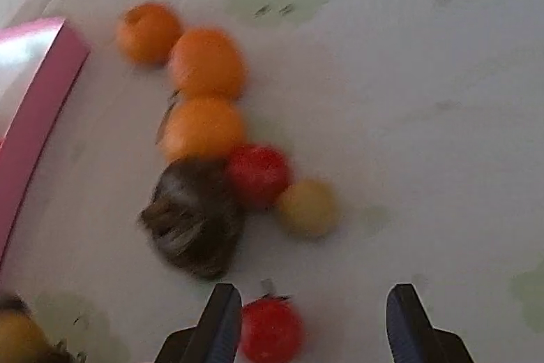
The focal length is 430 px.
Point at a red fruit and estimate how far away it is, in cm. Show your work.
Pixel: (258, 173)
Endpoints: (259, 144), (259, 209)
Size in pixels = 209 - 144 = 65 px
True size ≈ 2.7 cm
Depth = focal length × true size / size in pixels = 430 × 2.7 / 65 = 17.9 cm
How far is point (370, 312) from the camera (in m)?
0.161
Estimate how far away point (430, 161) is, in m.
0.182
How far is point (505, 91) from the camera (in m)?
0.189
